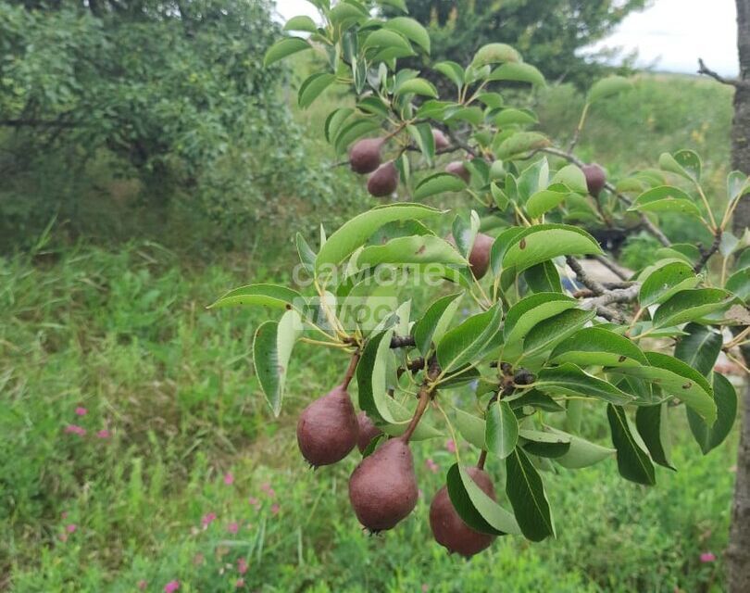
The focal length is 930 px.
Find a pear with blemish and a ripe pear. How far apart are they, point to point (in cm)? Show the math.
Pear with blemish: at (454, 522), depth: about 59.0 cm
Ripe pear: at (384, 486), depth: about 55.2 cm
Difference in the image plane: about 5.4 cm
Depth difference = 59.0 - 55.2 = 3.8 cm
Straight-line distance = sqrt(difference in the image plane^2 + depth difference^2) = sqrt(5.4^2 + 3.8^2) = 6.6 cm
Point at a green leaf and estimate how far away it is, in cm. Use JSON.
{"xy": [367, 229], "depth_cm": 55.3}
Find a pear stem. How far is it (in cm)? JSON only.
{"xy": [418, 412], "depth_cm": 56.2}
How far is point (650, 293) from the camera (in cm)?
61.9
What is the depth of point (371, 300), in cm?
58.8
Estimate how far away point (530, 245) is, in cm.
57.7
